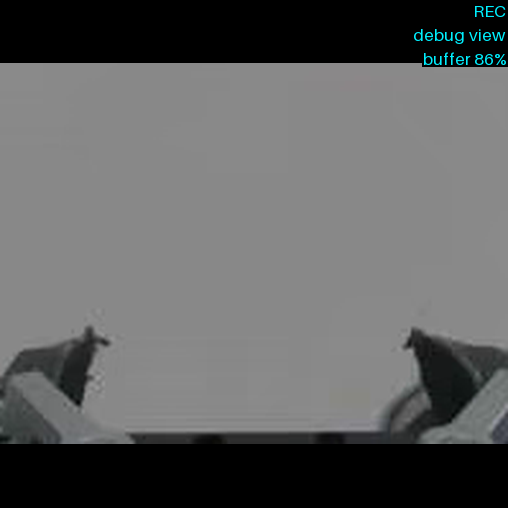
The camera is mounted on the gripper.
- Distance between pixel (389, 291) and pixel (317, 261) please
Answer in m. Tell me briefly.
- Roughly 0.059 meters.
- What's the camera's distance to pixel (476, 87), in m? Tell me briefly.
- 0.640 meters from the camera.
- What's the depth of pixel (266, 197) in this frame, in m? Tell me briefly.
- Roughly 0.646 meters from the viewpoint.
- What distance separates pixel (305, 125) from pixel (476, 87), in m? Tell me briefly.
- About 0.133 meters.
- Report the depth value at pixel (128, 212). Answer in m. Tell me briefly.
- 0.645 meters from the camera.
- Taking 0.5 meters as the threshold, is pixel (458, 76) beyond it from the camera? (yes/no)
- yes
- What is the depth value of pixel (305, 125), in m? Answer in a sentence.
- The depth is 0.641 meters.
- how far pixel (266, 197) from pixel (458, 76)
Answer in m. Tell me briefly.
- Roughly 0.172 meters in a straight line.
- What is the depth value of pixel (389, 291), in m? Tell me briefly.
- About 0.656 meters from the camera.
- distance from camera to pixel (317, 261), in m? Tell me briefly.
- 0.652 meters from the camera.
